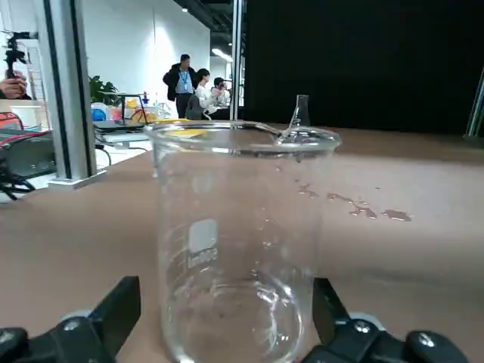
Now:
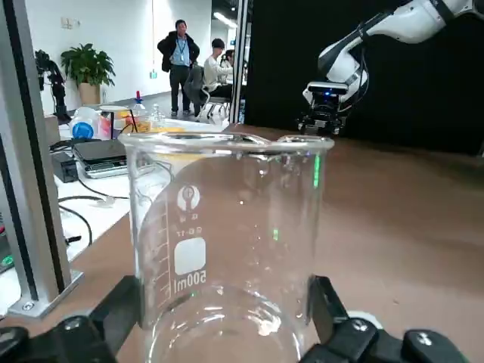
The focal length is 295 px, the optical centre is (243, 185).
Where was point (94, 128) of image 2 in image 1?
[108, 115]
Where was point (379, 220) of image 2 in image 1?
[367, 160]
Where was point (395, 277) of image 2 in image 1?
[379, 181]
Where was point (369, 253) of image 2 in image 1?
[356, 172]
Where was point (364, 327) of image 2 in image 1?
on the gripper
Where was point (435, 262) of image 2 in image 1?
[416, 176]
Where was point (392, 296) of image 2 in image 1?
[376, 187]
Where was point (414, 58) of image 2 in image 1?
[394, 50]
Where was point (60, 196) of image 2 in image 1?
hidden
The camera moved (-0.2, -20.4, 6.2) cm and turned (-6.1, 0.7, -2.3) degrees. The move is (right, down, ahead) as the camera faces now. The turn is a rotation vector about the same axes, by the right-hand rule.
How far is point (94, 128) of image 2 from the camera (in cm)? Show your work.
Match in image 1: (108, 115)
Lens distortion: small
With the camera's turn undone = (108, 115) rotated by (6.1, -0.7, 2.3) degrees = (103, 75)
Shift in y = 75 - 128 = -53 px
Pixels from centre = 75 - 185 = -110 px
Depth = (focal length · move down - pixels from centre · move ahead) / shift = (295 · (-20.4) - (-110) · 6.2) / (-53) = (-6018 - (-682)) / (-53) = -5336 / (-53) = 100.7 cm
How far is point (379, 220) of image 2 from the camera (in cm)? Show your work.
Match in image 1: (367, 160)
Lens distortion: small
With the camera's turn undone = (367, 160) rotated by (6.1, -0.7, 2.3) degrees = (366, 133)
Shift in y = 133 - 220 = -87 px
Pixels from centre = 133 - 185 = -52 px
Depth = (focal length · move down - pixels from centre · move ahead) / shift = (295 · (-20.4) - (-52) · 6.2) / (-87) = (-6018 - (-322.4)) / (-87) = -5695.6 / (-87) = 65.5 cm
